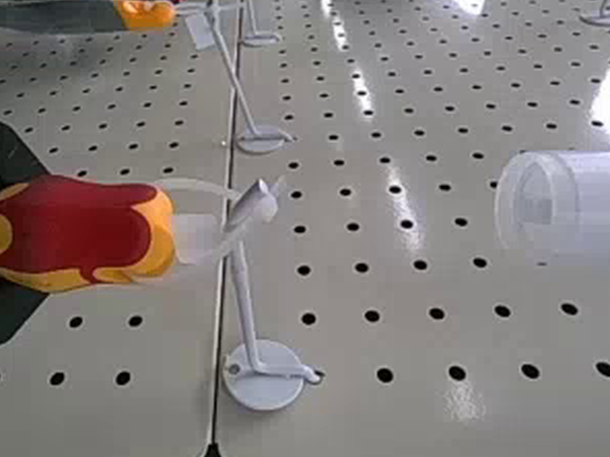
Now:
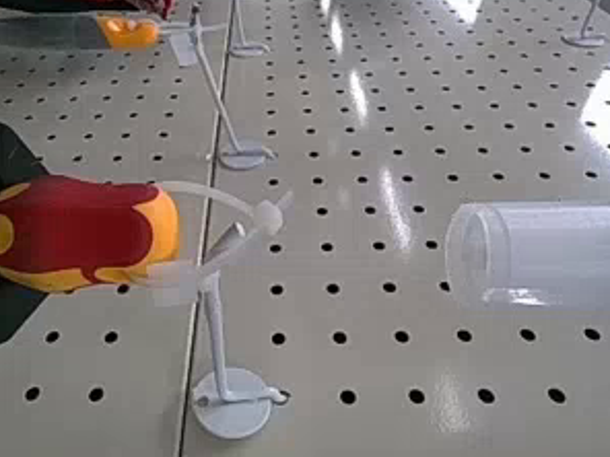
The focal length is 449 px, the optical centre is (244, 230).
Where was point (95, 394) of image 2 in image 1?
[122, 377]
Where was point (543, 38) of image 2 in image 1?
[560, 18]
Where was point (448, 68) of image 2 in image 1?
[465, 51]
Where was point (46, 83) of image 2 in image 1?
[57, 77]
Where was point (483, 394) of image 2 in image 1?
[527, 369]
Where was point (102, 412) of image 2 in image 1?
[129, 396]
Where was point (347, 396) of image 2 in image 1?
[383, 374]
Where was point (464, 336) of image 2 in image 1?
[502, 312]
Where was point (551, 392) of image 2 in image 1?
[599, 365]
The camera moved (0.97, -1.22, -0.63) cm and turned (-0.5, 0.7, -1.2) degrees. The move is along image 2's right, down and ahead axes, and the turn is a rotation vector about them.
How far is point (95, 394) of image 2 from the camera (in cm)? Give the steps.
Same point in image 1: (122, 377)
Lens distortion: small
With the camera's turn undone = (122, 377) rotated by (0.5, -0.7, 1.2) degrees = (113, 371)
Disparity in y = 371 - 394 = -23 px
Pixels from centre = 371 - 230 = 141 px
Depth = (focal length * move down - pixels from centre * move ahead) / disparity = (449 * (-1.22) - 141 * (-0.63)) / (-23) = (-547.78 - (-88.83)) / (-23) = -458.95 / (-23) = 20.0 cm
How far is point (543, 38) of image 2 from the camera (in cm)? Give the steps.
Same point in image 1: (560, 18)
Lens distortion: small
With the camera's turn undone = (560, 18) rotated by (0.5, -0.7, 1.2) degrees = (558, 22)
Disparity in y = 22 - 38 = -16 px
Pixels from centre = 22 - 230 = -208 px
Depth = (focal length * move down - pixels from centre * move ahead) / disparity = (449 * (-1.22) - (-208) * (-0.63)) / (-16) = (-547.78 - 131.04) / (-16) = -678.82 / (-16) = 42.4 cm
